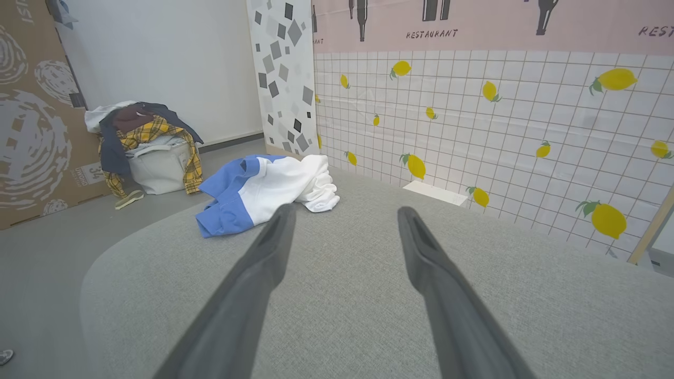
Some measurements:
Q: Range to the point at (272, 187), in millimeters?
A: It's about 428 mm away.
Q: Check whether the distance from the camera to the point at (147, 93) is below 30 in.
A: no
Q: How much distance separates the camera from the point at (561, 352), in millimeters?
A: It's about 222 mm away.
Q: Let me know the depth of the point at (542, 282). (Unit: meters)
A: 0.294 m from the camera.
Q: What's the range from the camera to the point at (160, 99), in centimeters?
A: 157.3 cm, roughly.
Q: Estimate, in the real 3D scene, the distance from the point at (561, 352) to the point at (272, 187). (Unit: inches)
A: About 15.6 in apart.
